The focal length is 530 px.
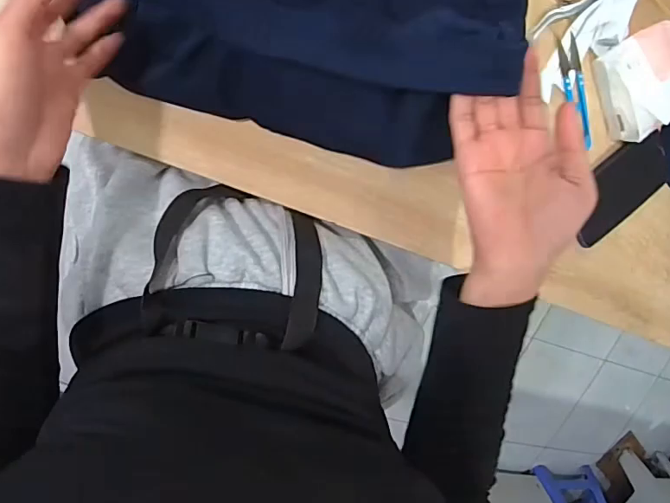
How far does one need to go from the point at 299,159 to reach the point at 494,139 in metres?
0.175

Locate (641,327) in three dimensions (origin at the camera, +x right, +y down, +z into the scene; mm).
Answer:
(429, 112, 642)

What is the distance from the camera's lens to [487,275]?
15.01 inches

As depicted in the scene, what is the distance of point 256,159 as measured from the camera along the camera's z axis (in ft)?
1.523

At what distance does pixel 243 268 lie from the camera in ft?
1.325

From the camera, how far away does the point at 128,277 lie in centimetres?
39.2

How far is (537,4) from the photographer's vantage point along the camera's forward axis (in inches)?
18.14

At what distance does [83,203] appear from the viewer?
458 millimetres

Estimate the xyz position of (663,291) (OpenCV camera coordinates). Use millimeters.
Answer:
(454, 65, 625)

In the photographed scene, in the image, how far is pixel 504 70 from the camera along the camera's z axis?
0.367 metres

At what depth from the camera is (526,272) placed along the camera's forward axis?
385 mm

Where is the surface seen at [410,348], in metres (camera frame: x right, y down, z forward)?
(0.078, 0.098, 0.531)

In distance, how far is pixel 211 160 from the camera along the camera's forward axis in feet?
1.497
